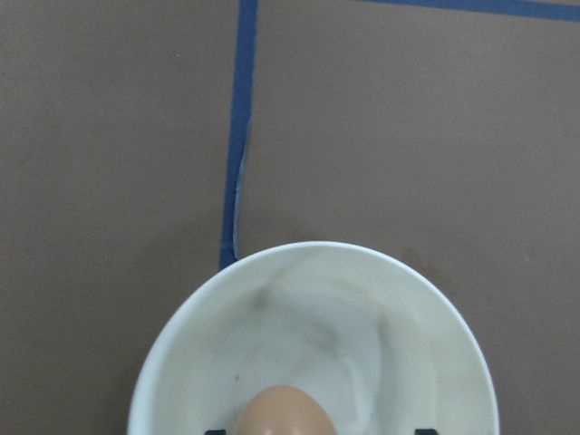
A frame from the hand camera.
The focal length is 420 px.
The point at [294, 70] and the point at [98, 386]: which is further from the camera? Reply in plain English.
Of the point at [294, 70] and the point at [98, 386], the one with the larger depth is the point at [294, 70].

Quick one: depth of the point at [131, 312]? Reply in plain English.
The camera's distance to the point at [131, 312] comes out to 18.3 cm.

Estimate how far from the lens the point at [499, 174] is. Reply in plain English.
The camera sees the point at [499, 174] at a depth of 20.9 cm.

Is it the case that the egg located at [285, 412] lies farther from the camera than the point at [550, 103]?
No.

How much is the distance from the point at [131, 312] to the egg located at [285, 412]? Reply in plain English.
As the crow flies, the point at [131, 312] to the egg located at [285, 412] is 7.8 cm.

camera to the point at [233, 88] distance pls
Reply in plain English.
The depth at the point at [233, 88] is 20.6 cm.

